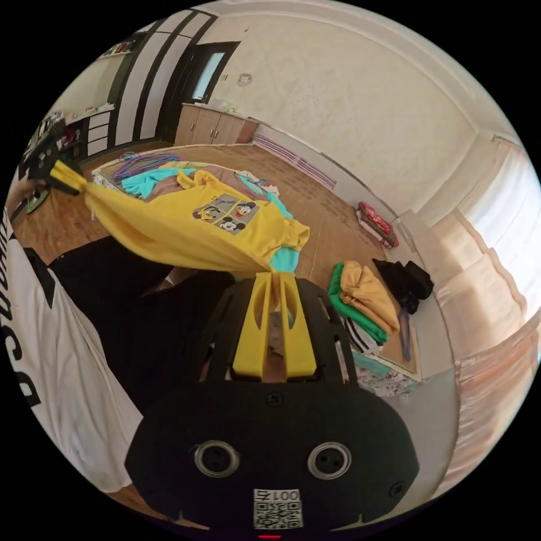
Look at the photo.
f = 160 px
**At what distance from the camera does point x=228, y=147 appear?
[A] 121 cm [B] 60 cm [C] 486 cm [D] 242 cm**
A

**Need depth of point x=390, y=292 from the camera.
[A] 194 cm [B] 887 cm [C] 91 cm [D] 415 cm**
C

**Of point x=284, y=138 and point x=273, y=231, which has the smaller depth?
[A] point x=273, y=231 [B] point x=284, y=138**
A

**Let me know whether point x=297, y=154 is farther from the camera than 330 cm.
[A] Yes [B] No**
B

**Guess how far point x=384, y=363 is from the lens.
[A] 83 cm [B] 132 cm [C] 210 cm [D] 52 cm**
D

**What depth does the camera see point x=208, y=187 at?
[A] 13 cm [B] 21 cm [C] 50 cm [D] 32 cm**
C

